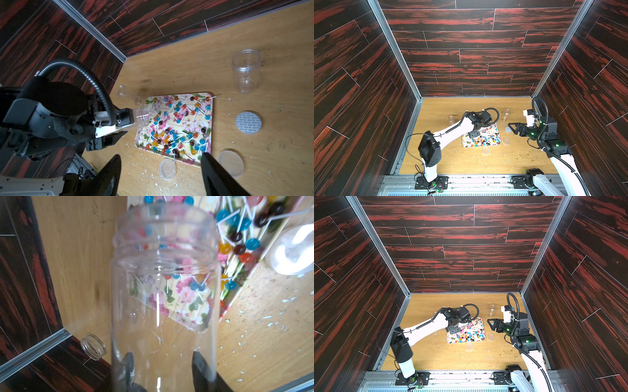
larger camera distance the silver seal disc at (x=248, y=122) or the candies at (x=172, y=132):
The candies
sensor-to-flowered tray at (x=209, y=118) distance:
13.3 inches
distance from the spot at pixel (x=171, y=169) to the silver seal disc at (x=248, y=122):
9.9 inches
depth diff the spot at pixel (x=129, y=50) - the spot at pixel (x=264, y=87):
21.4 inches
the spot at pixel (x=188, y=131) depth estimate:
14.3 inches
